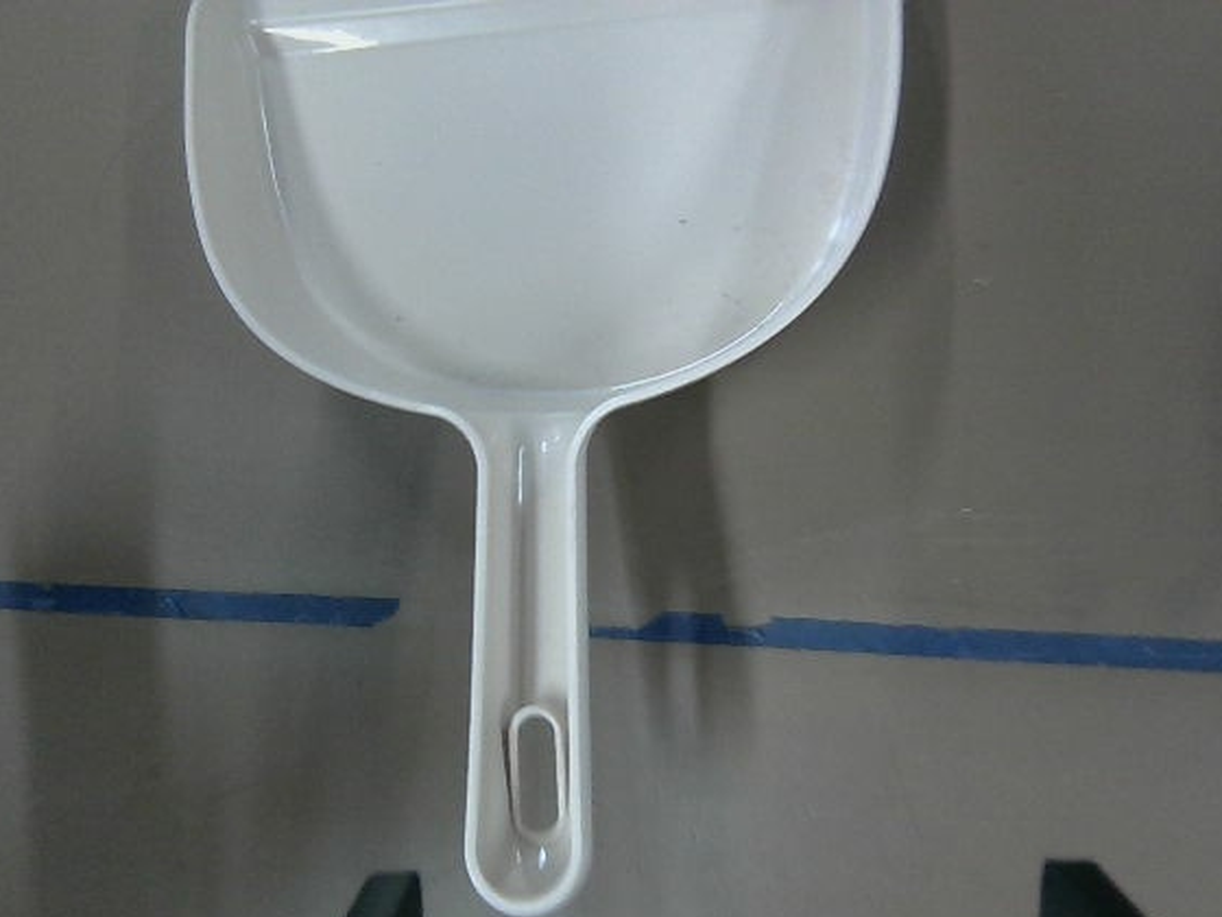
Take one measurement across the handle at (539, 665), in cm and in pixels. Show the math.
True size: about 2.7 cm
Endpoints: (474, 665), (585, 665)
Size in pixels = 585 - 474 = 111 px
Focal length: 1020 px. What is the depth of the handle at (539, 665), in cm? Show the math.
Distance = focal length * true size / size in pixels = 1020 * 2.7 / 111 = 24.8 cm
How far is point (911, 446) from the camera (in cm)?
28.6
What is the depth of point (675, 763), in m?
0.287
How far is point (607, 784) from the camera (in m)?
0.288
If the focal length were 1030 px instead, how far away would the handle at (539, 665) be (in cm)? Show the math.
Distance = focal length * true size / size in pixels = 1030 * 2.7 / 111 = 25.1 cm
